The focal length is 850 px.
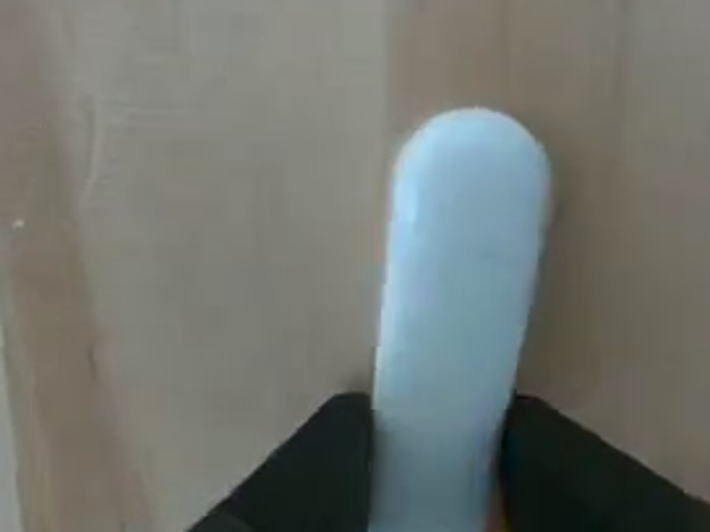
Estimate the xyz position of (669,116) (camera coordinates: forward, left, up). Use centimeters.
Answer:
(9.3, -3.5, 1.6)

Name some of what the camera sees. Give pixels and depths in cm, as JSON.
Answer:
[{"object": "white-handled fork", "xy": [445, 350], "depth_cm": 9.2}]

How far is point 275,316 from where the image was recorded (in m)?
0.097

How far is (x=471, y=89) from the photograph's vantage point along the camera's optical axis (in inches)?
3.56

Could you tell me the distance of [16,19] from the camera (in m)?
0.085

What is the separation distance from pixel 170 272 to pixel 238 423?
20mm

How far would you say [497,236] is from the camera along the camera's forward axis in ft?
0.288

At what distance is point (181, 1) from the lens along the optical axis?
0.086 meters

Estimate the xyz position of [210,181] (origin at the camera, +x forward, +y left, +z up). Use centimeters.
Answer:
(9.1, 1.6, 0.9)

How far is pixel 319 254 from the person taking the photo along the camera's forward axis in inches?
3.73

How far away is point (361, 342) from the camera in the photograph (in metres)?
0.098

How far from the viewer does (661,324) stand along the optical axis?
0.330 feet

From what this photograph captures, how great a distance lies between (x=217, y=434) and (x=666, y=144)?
0.061 meters

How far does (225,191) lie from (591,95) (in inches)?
1.61
